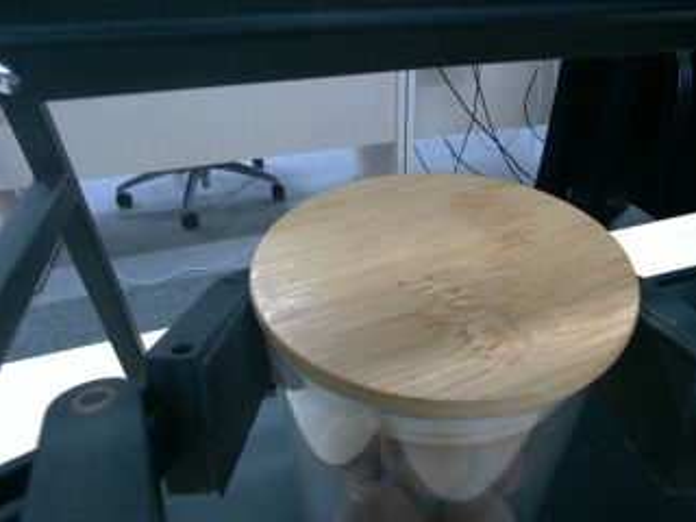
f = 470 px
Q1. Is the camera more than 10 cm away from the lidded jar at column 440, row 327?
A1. nope

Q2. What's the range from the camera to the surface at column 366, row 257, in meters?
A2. It's about 0.079 m away.

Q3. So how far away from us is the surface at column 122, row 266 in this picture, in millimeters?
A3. 1589 mm from the camera.

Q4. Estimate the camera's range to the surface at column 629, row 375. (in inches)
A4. I'd say 3.0 in.

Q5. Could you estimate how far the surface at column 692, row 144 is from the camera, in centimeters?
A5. I'd say 108.6 cm.

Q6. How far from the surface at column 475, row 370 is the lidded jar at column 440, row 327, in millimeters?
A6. Around 9 mm, point to point.

